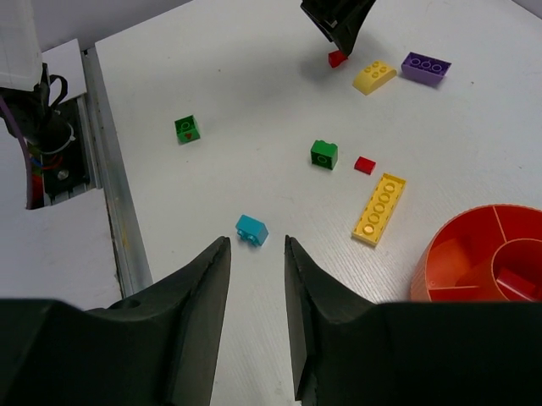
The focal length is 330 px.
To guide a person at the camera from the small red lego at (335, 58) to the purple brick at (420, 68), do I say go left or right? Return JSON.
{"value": "right"}
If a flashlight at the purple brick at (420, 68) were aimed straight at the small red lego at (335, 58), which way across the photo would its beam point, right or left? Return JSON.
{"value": "left"}
